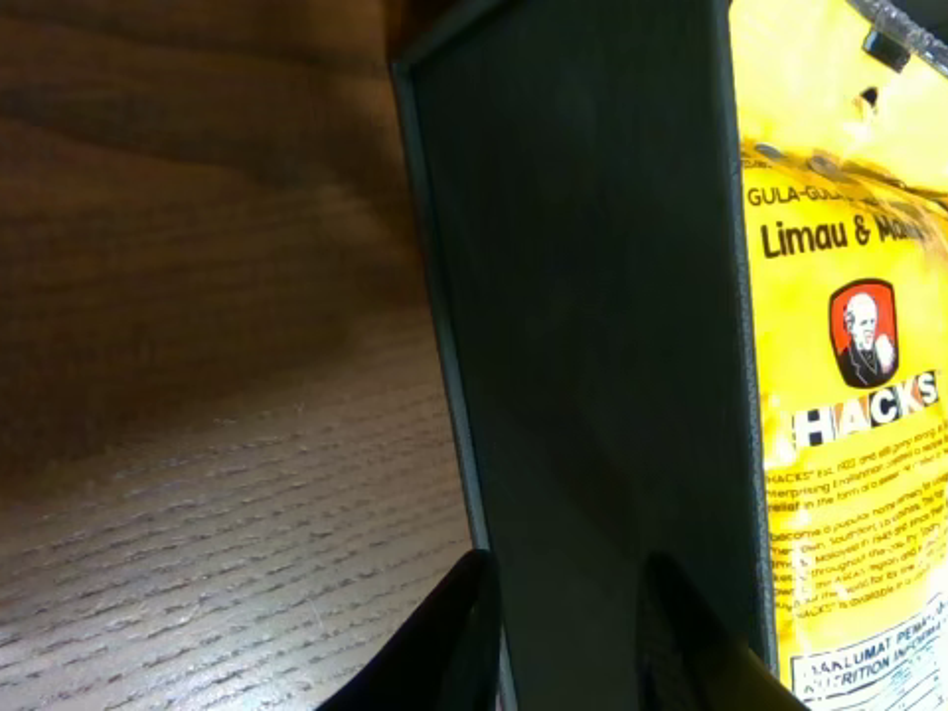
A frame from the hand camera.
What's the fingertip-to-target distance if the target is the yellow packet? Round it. 7cm
